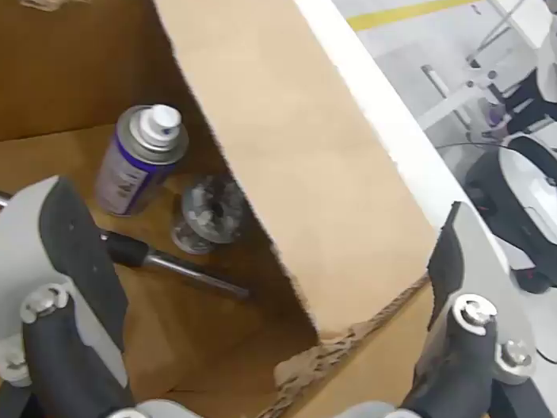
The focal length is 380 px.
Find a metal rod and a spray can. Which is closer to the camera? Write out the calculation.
Metal rod: at (194, 272), depth ~ 30.0 cm
Spray can: at (139, 160), depth ~ 23.0 cm
Comparison: 23.0 < 30.0
Closer to the camera: spray can
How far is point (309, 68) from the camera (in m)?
0.26
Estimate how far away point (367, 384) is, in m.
0.17
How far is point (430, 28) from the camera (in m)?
2.65
